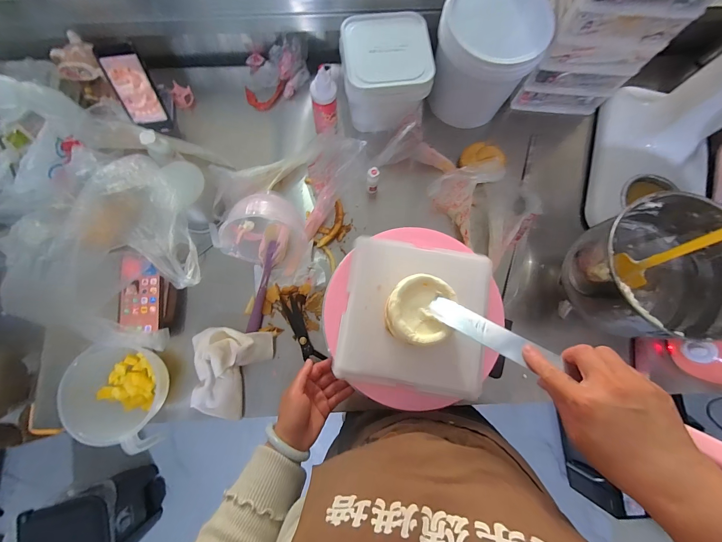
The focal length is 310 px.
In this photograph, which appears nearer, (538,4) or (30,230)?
(30,230)

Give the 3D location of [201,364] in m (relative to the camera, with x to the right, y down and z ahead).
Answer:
(-0.285, 0.167, 0.558)

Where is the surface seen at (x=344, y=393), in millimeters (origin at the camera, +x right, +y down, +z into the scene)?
(-27, 202, 516)

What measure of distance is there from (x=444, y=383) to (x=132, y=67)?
0.812 metres

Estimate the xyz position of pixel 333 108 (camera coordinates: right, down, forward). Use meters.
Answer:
(-0.054, -0.322, 0.621)

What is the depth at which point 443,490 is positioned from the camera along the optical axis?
0.295m

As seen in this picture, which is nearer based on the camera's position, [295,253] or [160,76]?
[295,253]

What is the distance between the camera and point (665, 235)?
0.570m

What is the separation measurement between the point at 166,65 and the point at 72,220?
482 millimetres

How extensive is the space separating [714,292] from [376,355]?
1.836 feet

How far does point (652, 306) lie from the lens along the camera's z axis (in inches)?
23.41

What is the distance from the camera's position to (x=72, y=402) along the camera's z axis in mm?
520

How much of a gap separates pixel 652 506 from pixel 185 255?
583 mm

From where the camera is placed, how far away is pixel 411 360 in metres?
0.486

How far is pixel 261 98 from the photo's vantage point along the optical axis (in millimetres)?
737

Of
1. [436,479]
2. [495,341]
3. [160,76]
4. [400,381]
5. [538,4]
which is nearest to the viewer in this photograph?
[436,479]

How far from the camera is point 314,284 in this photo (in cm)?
62.7

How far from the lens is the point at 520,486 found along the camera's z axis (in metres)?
0.312

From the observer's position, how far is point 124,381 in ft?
1.918

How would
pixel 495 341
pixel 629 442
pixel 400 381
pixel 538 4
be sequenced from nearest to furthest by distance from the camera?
pixel 629 442
pixel 495 341
pixel 400 381
pixel 538 4

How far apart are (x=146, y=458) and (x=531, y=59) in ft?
5.693

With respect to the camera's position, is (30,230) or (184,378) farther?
(184,378)

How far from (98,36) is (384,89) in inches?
25.36
